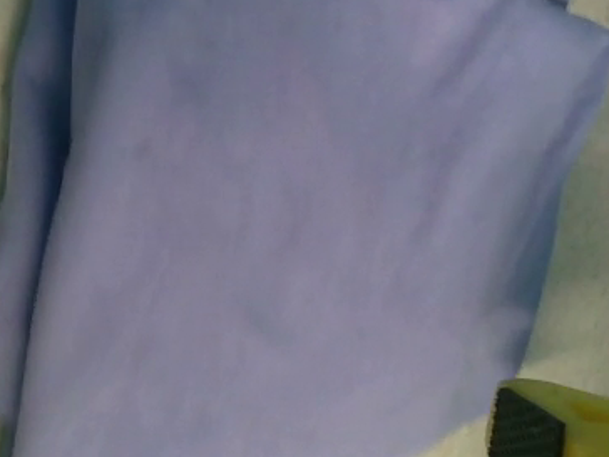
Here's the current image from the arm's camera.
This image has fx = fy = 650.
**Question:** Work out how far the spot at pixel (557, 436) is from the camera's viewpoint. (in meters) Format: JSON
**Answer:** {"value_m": 0.081}

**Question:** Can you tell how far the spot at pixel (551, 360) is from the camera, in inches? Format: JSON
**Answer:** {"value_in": 17.3}

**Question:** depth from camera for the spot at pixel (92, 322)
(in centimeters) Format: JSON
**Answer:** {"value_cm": 15.5}

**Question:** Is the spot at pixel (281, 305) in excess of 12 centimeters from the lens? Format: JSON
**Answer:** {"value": true}

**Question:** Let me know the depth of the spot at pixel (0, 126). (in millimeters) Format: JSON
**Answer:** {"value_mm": 143}

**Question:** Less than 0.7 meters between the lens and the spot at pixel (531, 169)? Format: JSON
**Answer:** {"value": true}

